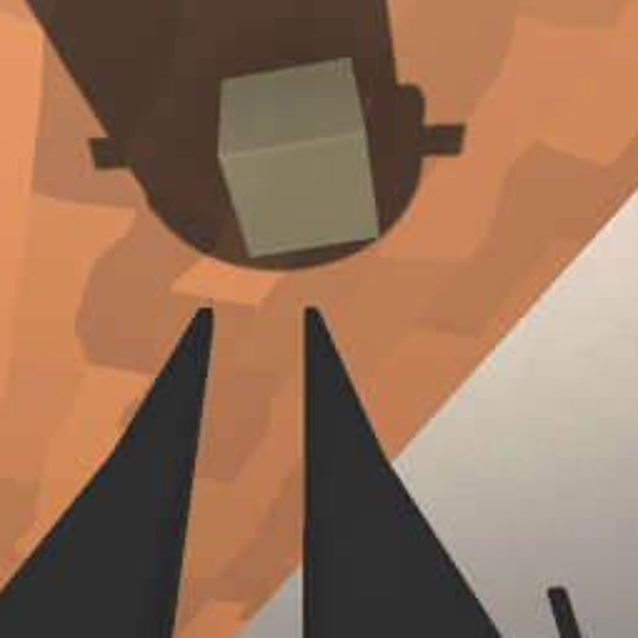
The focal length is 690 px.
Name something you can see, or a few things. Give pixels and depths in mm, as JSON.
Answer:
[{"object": "cube", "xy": [296, 158], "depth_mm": 152}]

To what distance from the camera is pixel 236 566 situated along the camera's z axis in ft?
1.366

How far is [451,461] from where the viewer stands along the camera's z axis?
192.7 cm

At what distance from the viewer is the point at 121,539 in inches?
3.80

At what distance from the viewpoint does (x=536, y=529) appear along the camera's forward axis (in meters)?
2.296

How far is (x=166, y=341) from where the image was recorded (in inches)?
10.02
